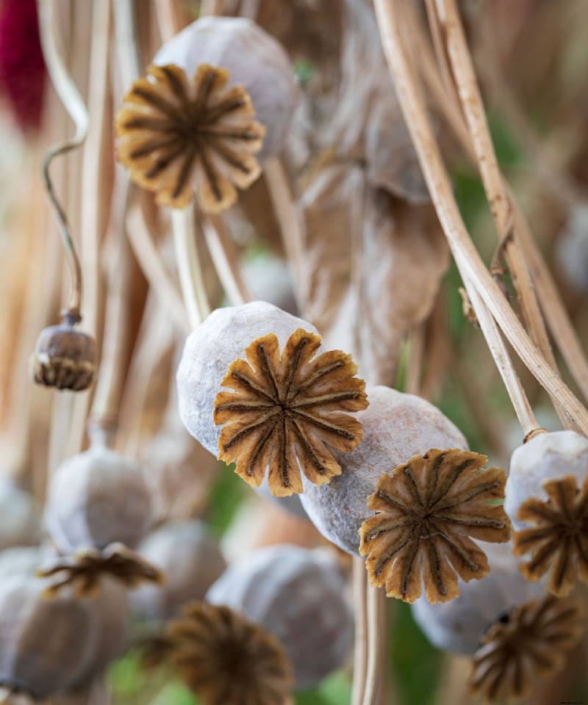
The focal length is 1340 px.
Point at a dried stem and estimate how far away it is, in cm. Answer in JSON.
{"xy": [189, 264], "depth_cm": 32.2}
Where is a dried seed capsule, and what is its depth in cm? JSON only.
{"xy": [269, 396], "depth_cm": 25.9}
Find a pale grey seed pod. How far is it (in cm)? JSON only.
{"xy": [375, 458], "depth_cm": 26.2}
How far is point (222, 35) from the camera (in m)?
0.33
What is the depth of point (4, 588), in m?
0.36
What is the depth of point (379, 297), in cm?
38.1
